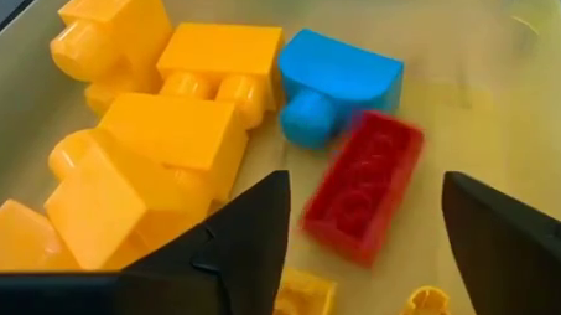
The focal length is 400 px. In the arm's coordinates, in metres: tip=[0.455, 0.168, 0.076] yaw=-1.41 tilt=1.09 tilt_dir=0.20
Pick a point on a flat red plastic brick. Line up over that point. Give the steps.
Flat red plastic brick: at (362, 184)
Spot straight below the gripper: (374, 293)
Offset right in the image ≈ -0.003 m
Offset up in the image ≈ 0.038 m
Image right, in the arm's axes = (cos(yaw), sin(yaw)) = (cos(-1.41), sin(-1.41)) = (0.160, -0.987)
Image up, in the arm's axes = (-sin(yaw), cos(yaw)) = (0.987, 0.160)
Move = offset right · image right + offset up · image up = -0.003 · (0.160, -0.987) + 0.038 · (0.987, 0.160) = (0.037, 0.009) m
Goal = tip + move = (0.455, 0.168) + (0.037, 0.009) = (0.492, 0.177) m
Length of the move = √(0.037² + 0.009²) = 0.038 m
Lined up to begin with (within 0.02 m)? 0.038 ≥ 0.02, so no
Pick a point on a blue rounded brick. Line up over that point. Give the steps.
Blue rounded brick: at (332, 84)
Spot straight below the gripper: (374, 293)
Offset right in the image ≈ -0.015 m
Offset up in the image ≈ 0.088 m
Image right, in the arm's axes = (cos(yaw), sin(yaw)) = (cos(-1.41), sin(-1.41)) = (0.160, -0.987)
Image up, in the arm's axes = (-sin(yaw), cos(yaw)) = (0.987, 0.160)
Move = offset right · image right + offset up · image up = -0.015 · (0.160, -0.987) + 0.088 · (0.987, 0.160) = (0.084, 0.029) m
Goal = tip + move = (0.455, 0.168) + (0.084, 0.029) = (0.539, 0.197) m
Length of the move = √(0.084² + 0.029²) = 0.089 m
Lined up to begin with (within 0.02 m)? 0.089 ≥ 0.02, so no
